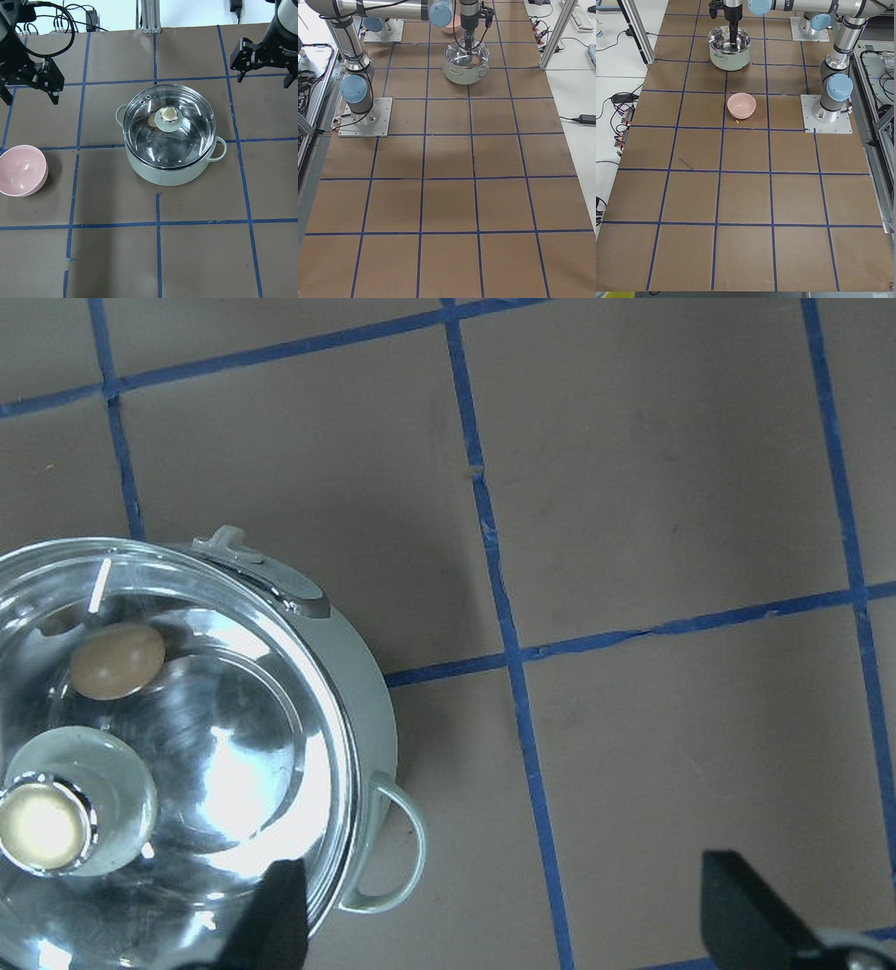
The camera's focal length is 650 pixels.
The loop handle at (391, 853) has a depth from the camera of 18.0 inches.
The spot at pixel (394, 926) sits 18.1 inches from the camera.
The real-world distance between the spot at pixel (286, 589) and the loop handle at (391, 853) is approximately 8.4 inches.
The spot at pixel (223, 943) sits 14.9 inches from the camera.
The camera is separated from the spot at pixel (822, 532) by 17.2 inches.
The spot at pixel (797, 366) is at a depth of 17.1 inches.
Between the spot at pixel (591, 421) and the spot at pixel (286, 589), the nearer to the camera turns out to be the spot at pixel (286, 589).
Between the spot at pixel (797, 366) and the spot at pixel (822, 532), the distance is 4.4 inches.
